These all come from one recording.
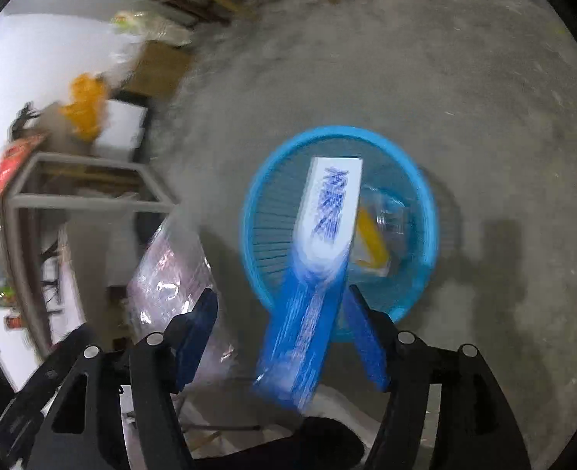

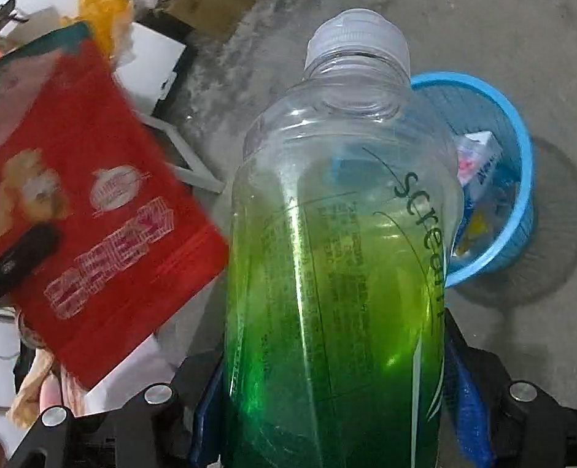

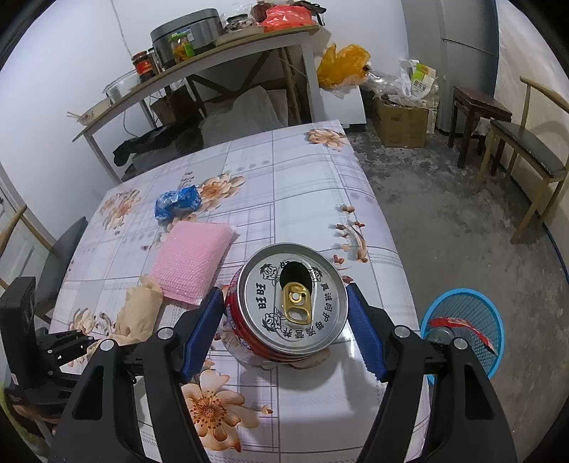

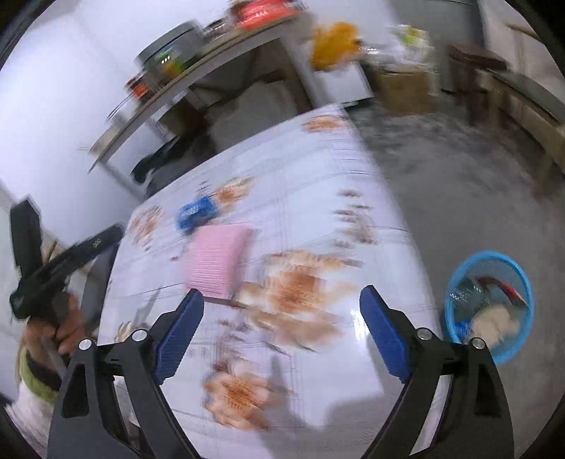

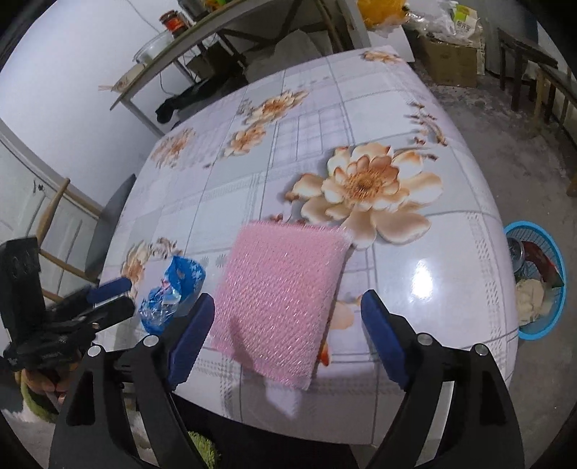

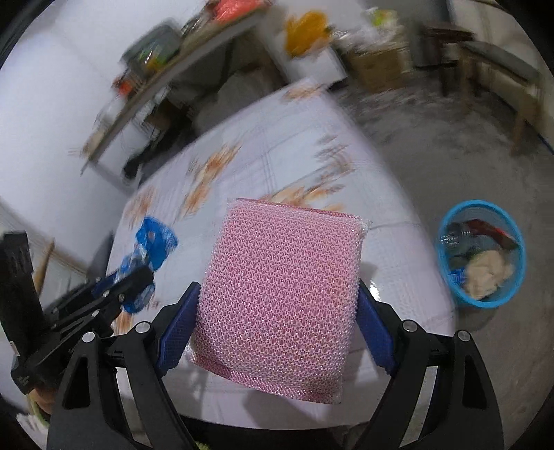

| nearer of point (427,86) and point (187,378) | Point (187,378). |
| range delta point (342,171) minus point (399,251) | 6.7cm. |
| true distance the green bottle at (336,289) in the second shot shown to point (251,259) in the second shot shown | 2.3cm. |
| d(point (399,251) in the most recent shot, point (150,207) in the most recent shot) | 51.8cm. |
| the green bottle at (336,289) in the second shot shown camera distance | 8.3cm. |
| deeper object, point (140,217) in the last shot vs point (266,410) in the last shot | Point (140,217) in the last shot. |
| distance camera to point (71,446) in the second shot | 6.2cm. |
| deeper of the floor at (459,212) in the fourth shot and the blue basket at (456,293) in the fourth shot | The floor. |
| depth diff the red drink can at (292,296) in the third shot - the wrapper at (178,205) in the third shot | -21.6cm. |
